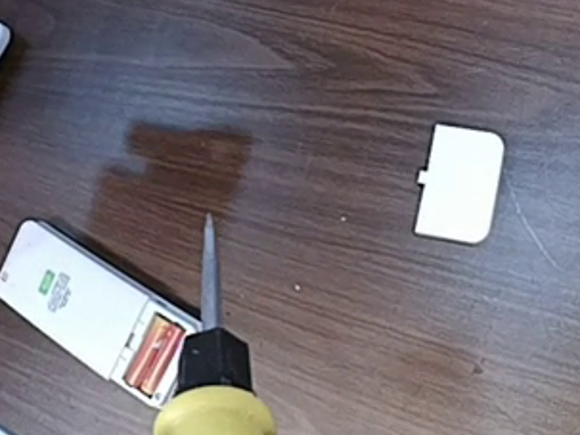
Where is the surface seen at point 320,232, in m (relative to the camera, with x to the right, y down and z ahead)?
(0.016, 0.008, 0.338)

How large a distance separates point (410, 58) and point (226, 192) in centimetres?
12.3

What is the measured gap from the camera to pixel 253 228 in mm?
349

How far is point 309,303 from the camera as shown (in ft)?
1.095

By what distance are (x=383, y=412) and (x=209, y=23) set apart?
242 mm

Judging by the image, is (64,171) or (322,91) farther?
(64,171)

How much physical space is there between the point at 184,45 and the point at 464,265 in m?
0.207

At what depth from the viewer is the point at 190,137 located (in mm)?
369

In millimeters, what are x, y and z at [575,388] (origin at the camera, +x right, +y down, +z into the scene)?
(138, 84, 288)

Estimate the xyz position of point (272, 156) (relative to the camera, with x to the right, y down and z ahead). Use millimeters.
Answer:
(-9, -33, 352)

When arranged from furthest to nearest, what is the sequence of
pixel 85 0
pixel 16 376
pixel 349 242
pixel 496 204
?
pixel 85 0 > pixel 16 376 > pixel 349 242 > pixel 496 204

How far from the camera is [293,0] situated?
0.360 m

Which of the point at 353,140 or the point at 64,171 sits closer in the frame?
the point at 353,140

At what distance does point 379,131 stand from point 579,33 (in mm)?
119

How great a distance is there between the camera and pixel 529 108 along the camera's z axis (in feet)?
1.023

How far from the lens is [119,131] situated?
384 mm

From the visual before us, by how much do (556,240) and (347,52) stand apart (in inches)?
5.86

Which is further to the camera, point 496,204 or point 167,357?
point 167,357

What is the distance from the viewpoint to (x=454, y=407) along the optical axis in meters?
0.304

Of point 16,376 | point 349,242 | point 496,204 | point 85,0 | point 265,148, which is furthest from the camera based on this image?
point 85,0

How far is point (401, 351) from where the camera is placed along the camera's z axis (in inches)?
12.46

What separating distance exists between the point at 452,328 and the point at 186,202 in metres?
0.161

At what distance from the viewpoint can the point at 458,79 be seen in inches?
12.80
